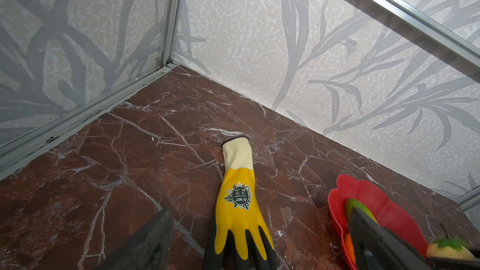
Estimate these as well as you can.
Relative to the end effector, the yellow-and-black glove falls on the left.
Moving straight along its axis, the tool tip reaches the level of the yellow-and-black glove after 4.4 in.
